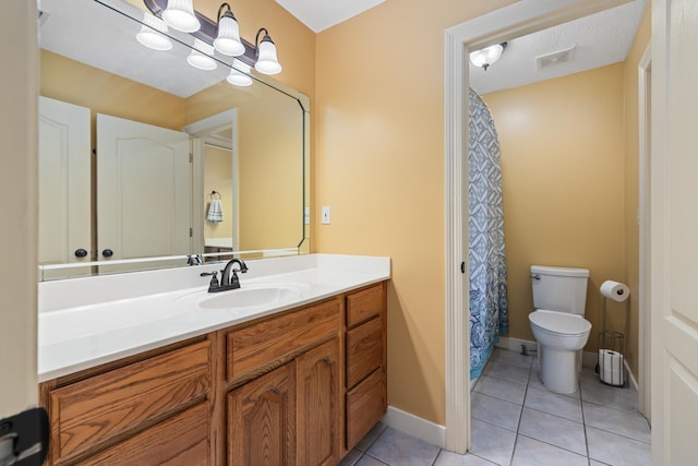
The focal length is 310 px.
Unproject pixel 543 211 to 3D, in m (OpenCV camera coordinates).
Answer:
(1.62, -0.18, 2.59)

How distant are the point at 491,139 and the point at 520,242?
95 cm

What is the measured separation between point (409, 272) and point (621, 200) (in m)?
1.87

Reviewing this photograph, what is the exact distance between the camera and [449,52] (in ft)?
4.88

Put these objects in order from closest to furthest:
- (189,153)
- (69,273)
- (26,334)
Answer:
(26,334)
(69,273)
(189,153)

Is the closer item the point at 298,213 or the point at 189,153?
the point at 189,153

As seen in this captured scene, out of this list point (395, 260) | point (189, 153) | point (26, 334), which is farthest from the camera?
point (395, 260)

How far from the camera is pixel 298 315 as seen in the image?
1.14m

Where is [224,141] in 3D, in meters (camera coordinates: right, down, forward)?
(-0.62, -0.45, 1.54)

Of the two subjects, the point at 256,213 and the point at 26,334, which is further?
the point at 256,213

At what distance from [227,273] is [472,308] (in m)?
1.53

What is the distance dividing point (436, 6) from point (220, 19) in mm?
1034

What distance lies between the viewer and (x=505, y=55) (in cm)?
223

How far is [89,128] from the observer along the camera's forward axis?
3.57ft

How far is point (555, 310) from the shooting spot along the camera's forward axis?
240 cm

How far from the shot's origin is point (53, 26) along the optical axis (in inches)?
40.0

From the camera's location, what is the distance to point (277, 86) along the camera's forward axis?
5.77 ft

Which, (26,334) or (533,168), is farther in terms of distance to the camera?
(533,168)

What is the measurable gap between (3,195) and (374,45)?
1867mm

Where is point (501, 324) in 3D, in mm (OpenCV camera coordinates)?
(1316, 792, 2693)

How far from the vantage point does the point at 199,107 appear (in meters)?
1.42

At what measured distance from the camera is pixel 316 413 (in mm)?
1218

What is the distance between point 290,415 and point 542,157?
2.66m
